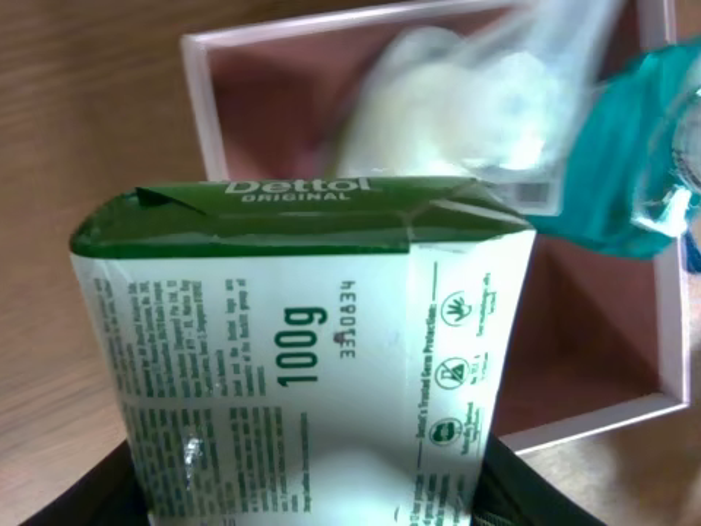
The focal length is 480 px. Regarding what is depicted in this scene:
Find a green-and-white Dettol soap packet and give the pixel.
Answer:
(305,382)

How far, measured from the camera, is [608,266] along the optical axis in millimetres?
249

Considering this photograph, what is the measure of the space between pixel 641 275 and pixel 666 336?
0.03 m

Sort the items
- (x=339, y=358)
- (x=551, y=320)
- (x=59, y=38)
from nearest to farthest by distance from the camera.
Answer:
(x=339, y=358) → (x=59, y=38) → (x=551, y=320)

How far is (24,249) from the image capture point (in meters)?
0.24

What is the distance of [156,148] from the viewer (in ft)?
0.82

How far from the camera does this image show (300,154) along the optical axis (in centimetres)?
26.4

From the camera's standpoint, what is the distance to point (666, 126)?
0.16 m

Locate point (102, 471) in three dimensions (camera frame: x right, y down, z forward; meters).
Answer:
(-0.035, 0.029, 0.064)

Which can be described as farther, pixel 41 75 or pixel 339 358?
pixel 41 75

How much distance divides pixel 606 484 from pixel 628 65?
0.943 feet

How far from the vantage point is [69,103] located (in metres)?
0.24

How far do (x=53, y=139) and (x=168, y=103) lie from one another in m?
0.06

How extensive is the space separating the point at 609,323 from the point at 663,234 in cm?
10.1

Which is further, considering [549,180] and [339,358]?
[549,180]

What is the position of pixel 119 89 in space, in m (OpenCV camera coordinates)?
(-0.124, -0.092, 0.243)

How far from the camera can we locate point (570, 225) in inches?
7.51

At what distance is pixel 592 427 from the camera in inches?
8.87
